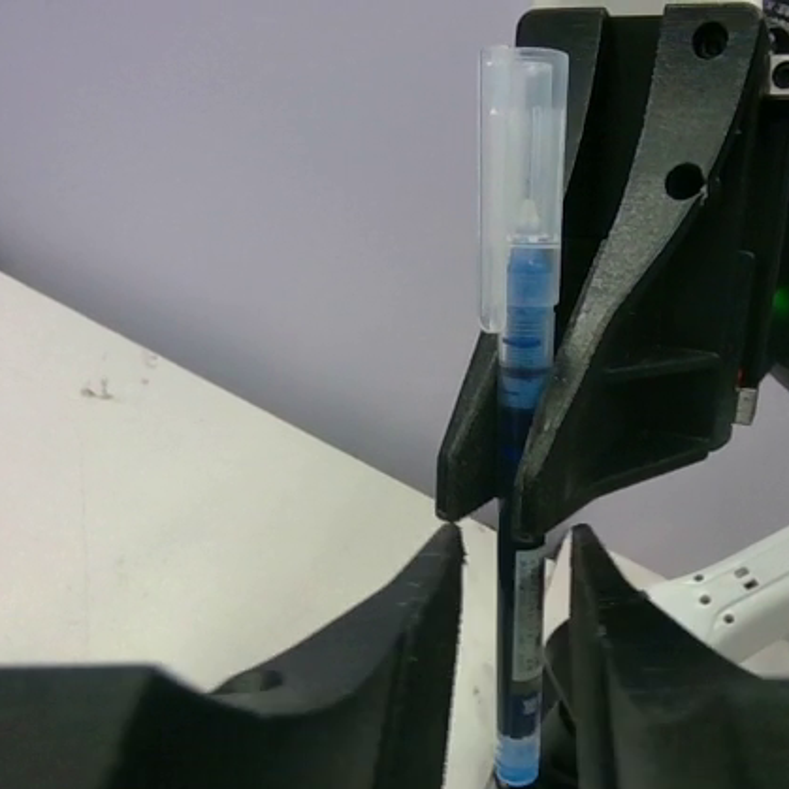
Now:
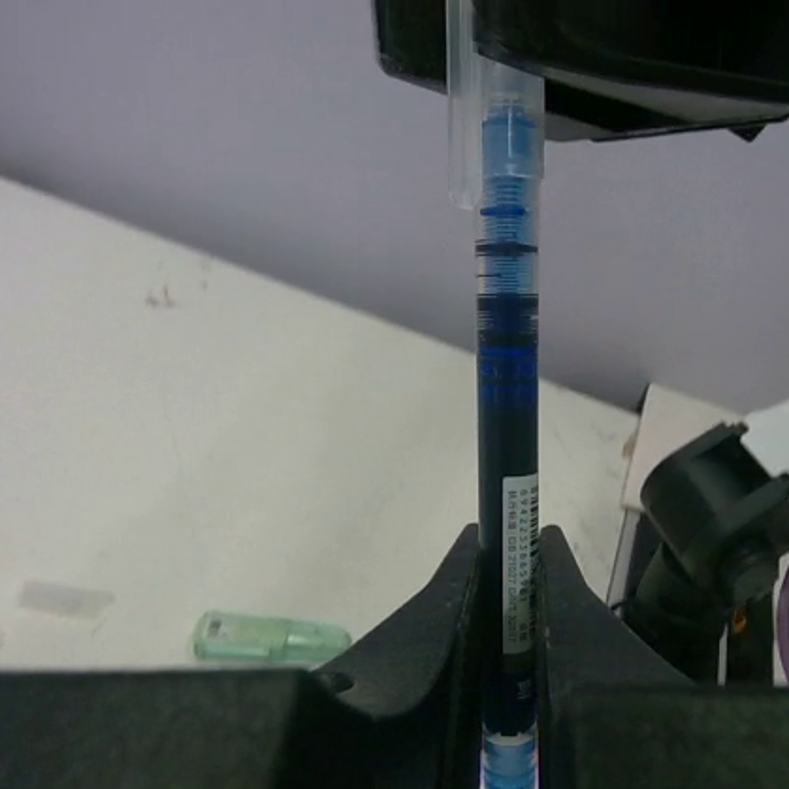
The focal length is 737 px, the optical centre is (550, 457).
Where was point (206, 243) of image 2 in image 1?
[153, 340]
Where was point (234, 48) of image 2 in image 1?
[218, 172]
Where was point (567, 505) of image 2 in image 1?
[472, 645]
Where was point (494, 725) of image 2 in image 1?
moved
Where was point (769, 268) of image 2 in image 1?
hidden
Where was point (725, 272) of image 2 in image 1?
hidden
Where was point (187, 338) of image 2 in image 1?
[117, 433]
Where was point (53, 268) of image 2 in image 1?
out of view
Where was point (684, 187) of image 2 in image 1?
hidden
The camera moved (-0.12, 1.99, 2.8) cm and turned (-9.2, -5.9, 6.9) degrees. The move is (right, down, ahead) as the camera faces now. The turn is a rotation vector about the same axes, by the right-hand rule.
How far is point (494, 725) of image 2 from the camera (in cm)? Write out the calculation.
Same point in image 1: it moved, so can't triangulate
Depth ~ 12.3 cm
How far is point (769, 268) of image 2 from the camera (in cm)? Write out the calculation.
Same point in image 1: hidden, so can't triangulate
Depth ~ 66.0 cm
